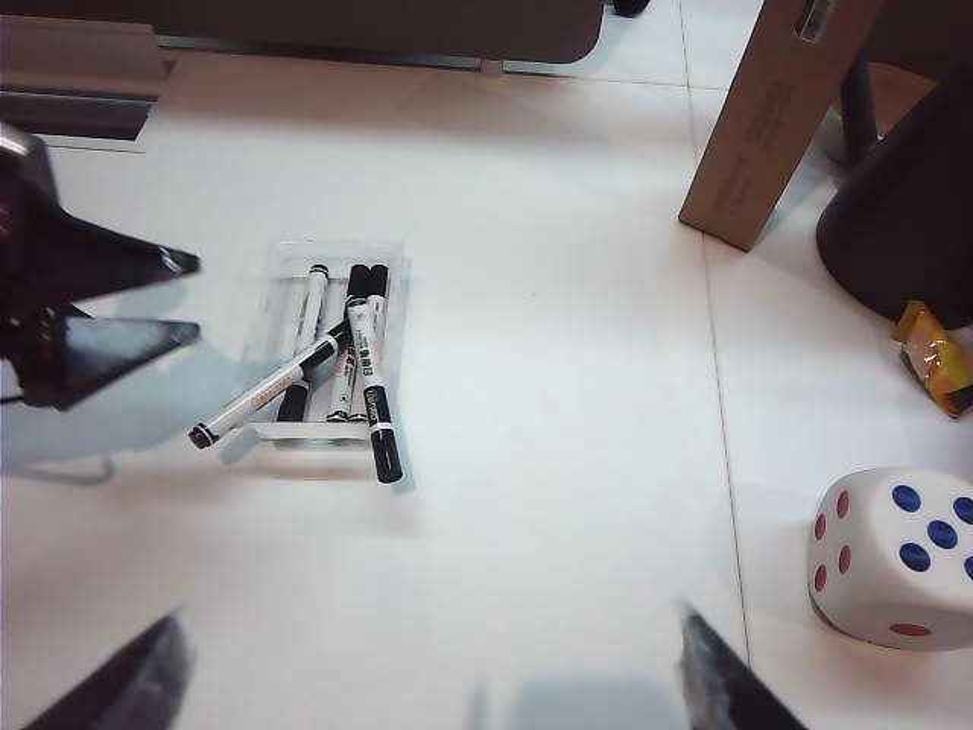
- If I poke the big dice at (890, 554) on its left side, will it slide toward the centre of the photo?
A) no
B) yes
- A
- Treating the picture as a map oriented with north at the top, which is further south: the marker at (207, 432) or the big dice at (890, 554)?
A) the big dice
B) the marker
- A
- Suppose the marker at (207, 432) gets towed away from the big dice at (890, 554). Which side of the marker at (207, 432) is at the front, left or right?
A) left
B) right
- A
